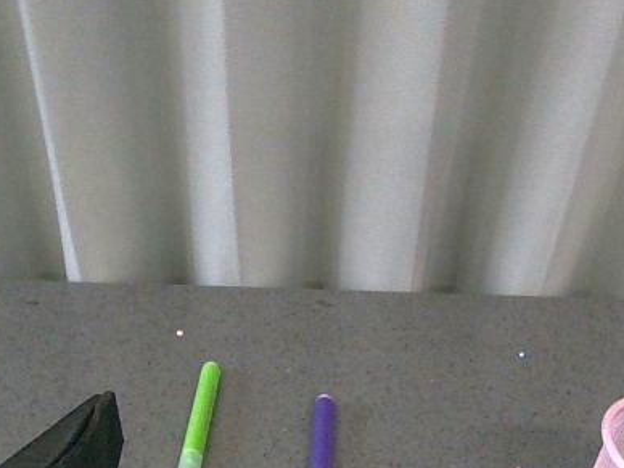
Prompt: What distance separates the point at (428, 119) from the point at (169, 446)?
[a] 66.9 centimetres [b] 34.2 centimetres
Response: [b]

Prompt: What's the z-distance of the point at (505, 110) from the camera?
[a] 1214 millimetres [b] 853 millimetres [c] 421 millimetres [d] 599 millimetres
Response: [d]

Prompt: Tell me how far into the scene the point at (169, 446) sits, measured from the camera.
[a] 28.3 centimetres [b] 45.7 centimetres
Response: [b]

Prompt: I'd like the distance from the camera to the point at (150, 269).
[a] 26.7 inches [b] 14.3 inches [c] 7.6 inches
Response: [a]

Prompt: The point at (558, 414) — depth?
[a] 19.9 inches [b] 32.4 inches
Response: [a]

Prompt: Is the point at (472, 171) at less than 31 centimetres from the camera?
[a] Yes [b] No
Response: [b]

